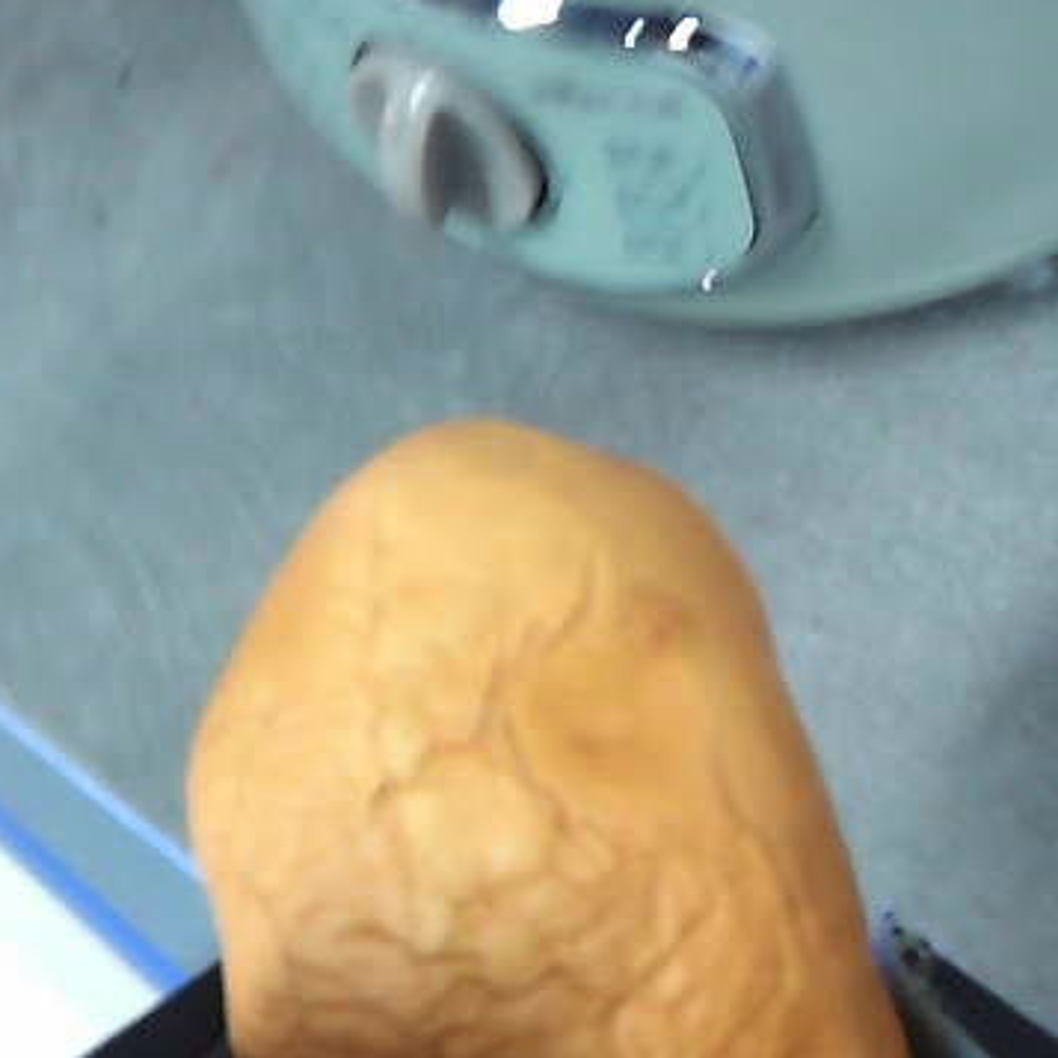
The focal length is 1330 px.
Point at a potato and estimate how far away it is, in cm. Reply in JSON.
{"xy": [561, 887], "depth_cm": 8.9}
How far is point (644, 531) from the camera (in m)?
0.106
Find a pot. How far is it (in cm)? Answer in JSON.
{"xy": [825, 117], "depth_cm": 22.4}
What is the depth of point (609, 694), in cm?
9.6
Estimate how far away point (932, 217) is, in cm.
25.4
